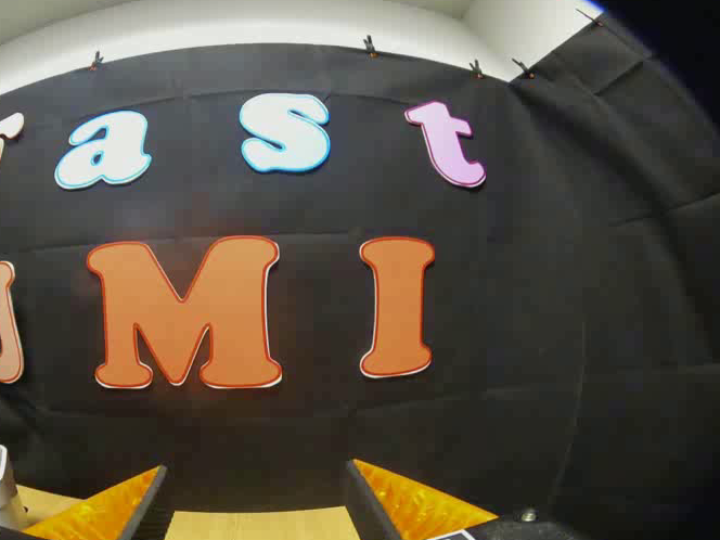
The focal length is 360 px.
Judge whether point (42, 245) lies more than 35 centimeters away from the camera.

Yes.

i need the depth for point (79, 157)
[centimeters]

54 centimeters.

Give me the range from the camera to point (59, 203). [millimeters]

494 millimeters.

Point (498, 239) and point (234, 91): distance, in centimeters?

70 centimeters.

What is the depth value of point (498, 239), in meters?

0.76 meters.

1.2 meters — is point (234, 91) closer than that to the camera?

Yes.

